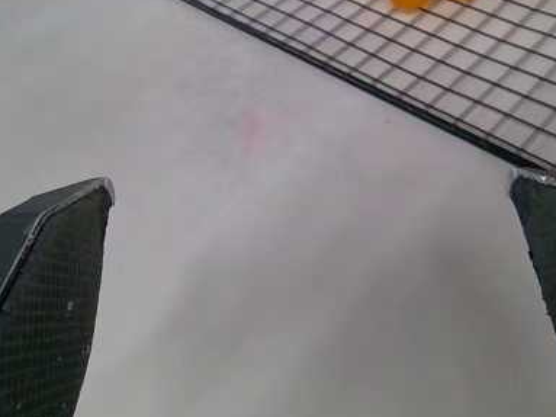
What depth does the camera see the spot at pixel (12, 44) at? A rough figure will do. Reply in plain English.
12 in, roughly.
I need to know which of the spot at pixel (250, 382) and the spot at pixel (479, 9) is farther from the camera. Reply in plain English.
The spot at pixel (479, 9) is further.
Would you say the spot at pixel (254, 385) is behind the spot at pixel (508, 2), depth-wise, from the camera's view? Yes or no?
No.
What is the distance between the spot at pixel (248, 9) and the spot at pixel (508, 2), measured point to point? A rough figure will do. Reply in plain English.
About 5 in apart.
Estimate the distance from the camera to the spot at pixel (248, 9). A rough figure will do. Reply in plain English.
I'd estimate 11 in.
